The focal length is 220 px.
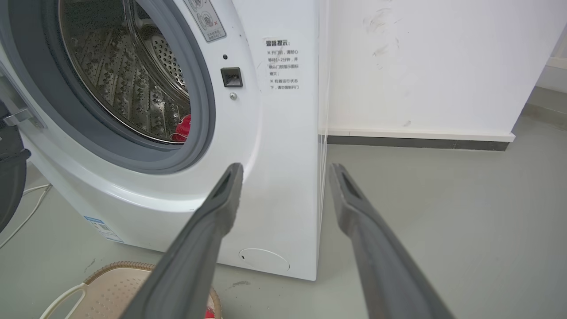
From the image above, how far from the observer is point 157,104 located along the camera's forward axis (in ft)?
2.240

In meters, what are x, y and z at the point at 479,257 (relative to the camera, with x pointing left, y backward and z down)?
(-0.484, -0.508, 0.249)

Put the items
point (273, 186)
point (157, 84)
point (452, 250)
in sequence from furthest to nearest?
point (157, 84)
point (452, 250)
point (273, 186)

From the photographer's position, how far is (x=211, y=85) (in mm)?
268

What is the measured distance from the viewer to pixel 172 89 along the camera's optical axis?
73.8 centimetres

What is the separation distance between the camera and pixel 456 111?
0.762 m

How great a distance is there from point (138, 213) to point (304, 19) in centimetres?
49.9

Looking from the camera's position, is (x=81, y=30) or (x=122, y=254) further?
(x=122, y=254)

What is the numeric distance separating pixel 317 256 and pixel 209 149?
0.302 metres

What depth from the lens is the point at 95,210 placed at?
0.511 m

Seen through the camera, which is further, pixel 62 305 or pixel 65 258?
pixel 65 258

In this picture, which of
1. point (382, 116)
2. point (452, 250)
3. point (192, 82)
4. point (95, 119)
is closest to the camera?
point (192, 82)

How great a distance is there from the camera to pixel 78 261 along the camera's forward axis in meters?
0.613

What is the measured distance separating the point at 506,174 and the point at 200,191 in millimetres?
969

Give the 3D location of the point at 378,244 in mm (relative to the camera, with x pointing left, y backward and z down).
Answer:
(-31, -69, 28)

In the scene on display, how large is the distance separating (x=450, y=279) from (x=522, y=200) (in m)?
0.394

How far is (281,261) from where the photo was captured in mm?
465

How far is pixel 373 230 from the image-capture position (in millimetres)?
73

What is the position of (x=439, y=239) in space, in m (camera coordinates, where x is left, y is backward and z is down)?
(-0.418, -0.563, 0.220)

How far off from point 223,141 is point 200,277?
267 millimetres

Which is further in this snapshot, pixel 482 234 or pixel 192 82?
pixel 482 234

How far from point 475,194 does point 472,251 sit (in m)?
0.223

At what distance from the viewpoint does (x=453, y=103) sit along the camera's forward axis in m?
0.749
